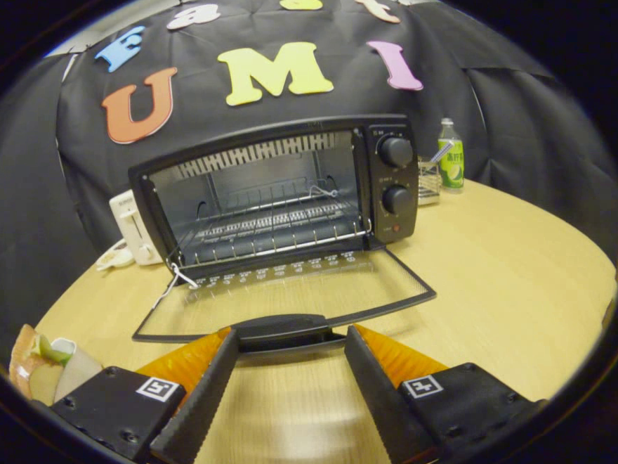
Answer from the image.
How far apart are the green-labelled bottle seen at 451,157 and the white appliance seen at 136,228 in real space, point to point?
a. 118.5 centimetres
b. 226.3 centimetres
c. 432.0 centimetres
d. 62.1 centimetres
d. 62.1 centimetres
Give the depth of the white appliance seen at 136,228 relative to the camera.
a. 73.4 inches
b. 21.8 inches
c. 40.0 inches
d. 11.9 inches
d. 11.9 inches
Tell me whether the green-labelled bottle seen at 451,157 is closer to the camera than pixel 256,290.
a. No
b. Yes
a. No
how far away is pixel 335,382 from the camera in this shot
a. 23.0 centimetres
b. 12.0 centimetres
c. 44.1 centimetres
b. 12.0 centimetres
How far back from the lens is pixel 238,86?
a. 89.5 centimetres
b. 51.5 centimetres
b. 51.5 centimetres
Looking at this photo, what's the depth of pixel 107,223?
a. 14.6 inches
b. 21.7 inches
b. 21.7 inches
